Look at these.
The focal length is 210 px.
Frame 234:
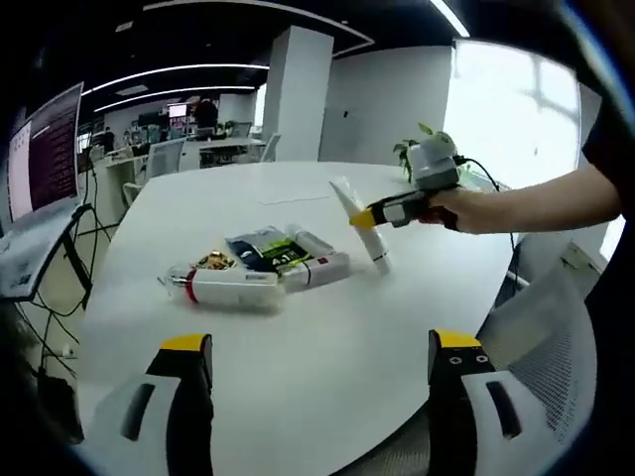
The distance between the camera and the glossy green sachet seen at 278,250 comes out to 39 cm.
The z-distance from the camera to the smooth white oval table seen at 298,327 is 25 cm.
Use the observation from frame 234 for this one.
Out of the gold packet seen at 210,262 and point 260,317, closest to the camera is point 260,317.
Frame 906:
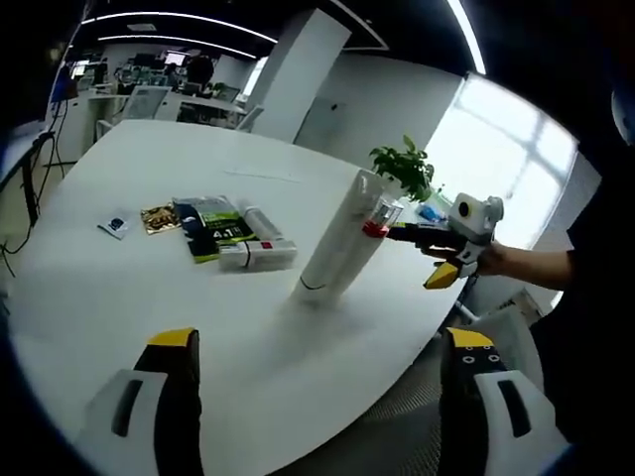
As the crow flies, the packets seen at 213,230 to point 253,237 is 7 cm.
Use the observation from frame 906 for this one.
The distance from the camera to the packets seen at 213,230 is 30 cm.
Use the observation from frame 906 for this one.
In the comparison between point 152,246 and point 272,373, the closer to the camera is point 272,373.
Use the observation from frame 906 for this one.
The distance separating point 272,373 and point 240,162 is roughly 60 cm.
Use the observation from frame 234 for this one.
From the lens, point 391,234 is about 51 cm away.
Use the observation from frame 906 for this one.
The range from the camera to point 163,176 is 36 cm.
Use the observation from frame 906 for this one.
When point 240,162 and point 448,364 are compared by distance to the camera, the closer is point 448,364.
